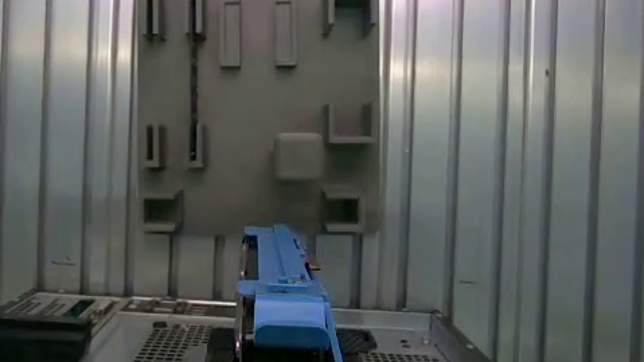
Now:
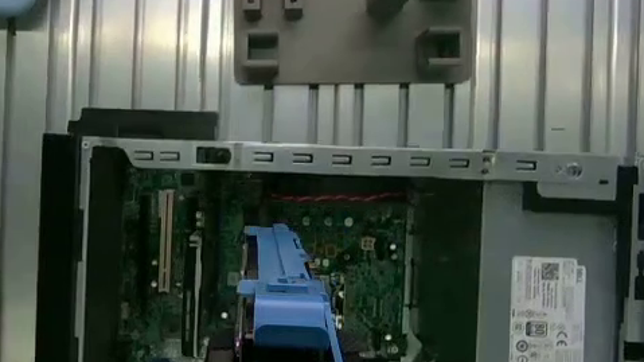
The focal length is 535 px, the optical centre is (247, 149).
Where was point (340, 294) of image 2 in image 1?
out of view
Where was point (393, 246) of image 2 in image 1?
out of view
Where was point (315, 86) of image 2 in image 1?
[221, 239]
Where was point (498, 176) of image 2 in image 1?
out of view
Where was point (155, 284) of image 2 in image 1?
out of view
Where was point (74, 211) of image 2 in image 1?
out of view
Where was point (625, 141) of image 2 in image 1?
[536, 298]
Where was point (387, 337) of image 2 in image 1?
out of view
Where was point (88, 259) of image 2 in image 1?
out of view
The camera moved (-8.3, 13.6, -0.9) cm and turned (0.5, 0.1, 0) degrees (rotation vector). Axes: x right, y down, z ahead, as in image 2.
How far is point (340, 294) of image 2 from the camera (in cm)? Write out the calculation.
Same point in image 1: out of view, so can't triangulate
Depth by eye ≈ 45.8 cm
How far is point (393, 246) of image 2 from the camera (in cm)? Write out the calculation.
Same point in image 1: out of view, so can't triangulate
Depth by eye ≈ 45.4 cm
